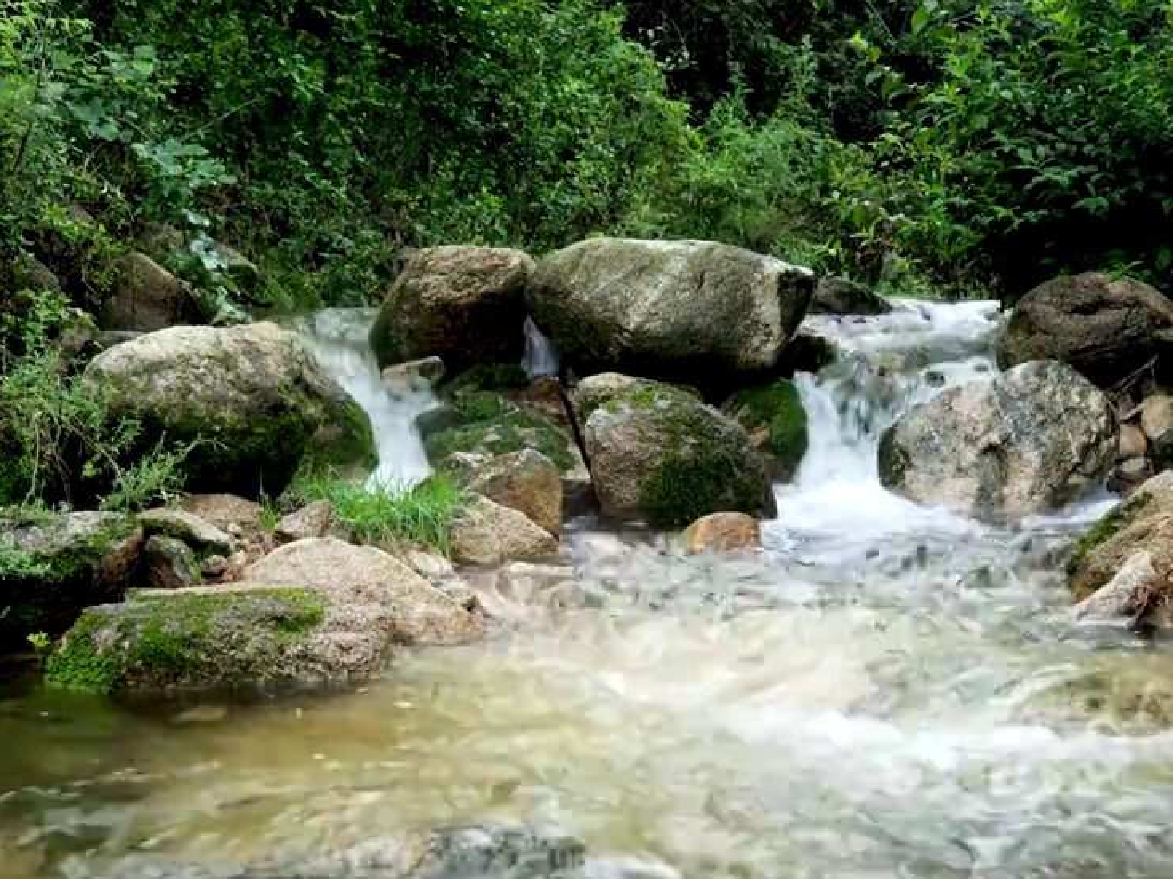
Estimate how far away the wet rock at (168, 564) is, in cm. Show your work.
Edge pixels: (140, 565), (200, 566)
True span ≈ 26.4 cm
Span in the image = √((200 - 140)² + (566 - 565)²) = 60 px
Focal length ≈ 1360 px
Distance = focal length · true span / span in the image = 1360 · 26.4 / 60 = 598.4 cm
